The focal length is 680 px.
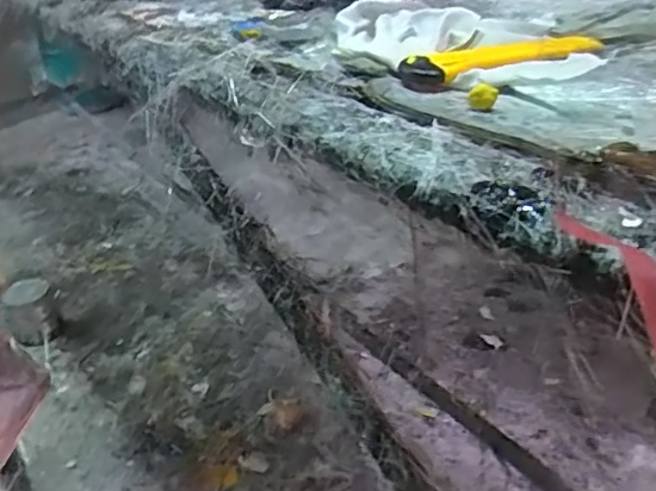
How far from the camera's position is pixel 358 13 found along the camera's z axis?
0.54 meters

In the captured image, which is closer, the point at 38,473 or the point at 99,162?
the point at 38,473

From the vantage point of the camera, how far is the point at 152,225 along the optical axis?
186.2 centimetres

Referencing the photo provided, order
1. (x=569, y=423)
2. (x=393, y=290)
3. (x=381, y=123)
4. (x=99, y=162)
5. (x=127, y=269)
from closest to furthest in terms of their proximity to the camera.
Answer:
(x=381, y=123), (x=569, y=423), (x=393, y=290), (x=127, y=269), (x=99, y=162)

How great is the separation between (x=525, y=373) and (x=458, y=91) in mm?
918

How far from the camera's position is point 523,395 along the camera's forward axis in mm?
1191

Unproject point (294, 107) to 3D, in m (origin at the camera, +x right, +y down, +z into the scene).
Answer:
(-0.021, -0.086, 0.425)

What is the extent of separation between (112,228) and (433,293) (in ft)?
2.94

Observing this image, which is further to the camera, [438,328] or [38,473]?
[438,328]

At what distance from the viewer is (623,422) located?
1106 millimetres

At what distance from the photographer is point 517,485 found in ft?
3.37

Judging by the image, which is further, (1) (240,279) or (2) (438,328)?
(1) (240,279)

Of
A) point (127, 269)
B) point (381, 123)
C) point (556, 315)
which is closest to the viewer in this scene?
point (381, 123)

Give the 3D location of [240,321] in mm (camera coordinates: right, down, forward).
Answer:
(-188, 163, 1471)

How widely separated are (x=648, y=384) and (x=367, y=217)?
76.0cm

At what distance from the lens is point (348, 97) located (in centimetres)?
42.3

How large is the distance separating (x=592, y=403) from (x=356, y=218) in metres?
0.77

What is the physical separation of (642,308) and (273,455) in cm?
96.2

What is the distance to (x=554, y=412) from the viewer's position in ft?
3.76

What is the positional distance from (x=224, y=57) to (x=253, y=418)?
0.81m

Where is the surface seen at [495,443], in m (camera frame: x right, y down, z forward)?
(0.211, 0.250, 0.863)

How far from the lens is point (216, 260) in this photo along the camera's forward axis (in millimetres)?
1677

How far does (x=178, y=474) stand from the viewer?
1.11 meters
